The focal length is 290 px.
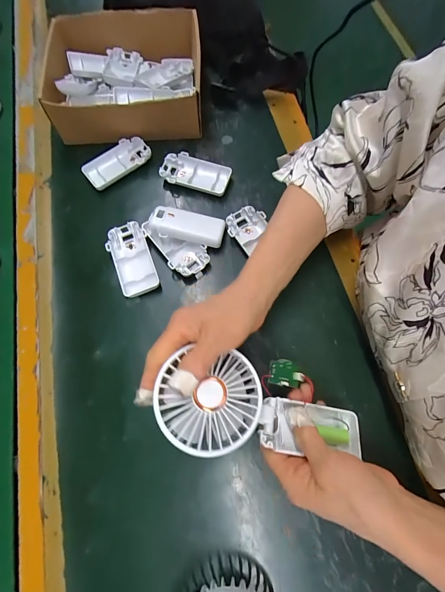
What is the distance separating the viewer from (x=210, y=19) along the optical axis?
44.5 centimetres

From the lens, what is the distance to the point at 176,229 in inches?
13.98

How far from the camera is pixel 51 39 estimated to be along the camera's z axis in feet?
1.34

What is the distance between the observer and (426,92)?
0.681 feet

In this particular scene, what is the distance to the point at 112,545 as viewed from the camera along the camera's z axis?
0.27 meters

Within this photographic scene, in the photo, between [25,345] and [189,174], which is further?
[189,174]

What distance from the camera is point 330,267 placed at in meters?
0.36

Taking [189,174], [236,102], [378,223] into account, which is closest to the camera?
[378,223]

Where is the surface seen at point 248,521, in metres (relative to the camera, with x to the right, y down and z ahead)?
(0.024, 0.214, 0.274)

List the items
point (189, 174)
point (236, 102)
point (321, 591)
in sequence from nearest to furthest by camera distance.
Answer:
point (321, 591), point (189, 174), point (236, 102)

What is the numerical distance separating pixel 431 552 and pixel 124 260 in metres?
0.38

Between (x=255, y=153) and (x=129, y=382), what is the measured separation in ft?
1.16

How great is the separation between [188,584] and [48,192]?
479 millimetres

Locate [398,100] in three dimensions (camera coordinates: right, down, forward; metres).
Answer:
(0.139, -0.155, 0.231)

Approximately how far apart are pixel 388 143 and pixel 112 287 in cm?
32.0

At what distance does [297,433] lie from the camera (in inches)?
9.55

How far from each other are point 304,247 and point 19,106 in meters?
0.51

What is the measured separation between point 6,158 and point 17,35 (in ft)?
0.92

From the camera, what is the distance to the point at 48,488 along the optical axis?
0.28 m

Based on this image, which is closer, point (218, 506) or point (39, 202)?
point (218, 506)

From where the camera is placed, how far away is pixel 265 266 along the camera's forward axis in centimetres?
25.7

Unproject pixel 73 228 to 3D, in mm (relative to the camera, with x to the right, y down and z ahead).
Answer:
(-197, -90, 381)

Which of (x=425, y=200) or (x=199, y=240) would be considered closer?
(x=425, y=200)
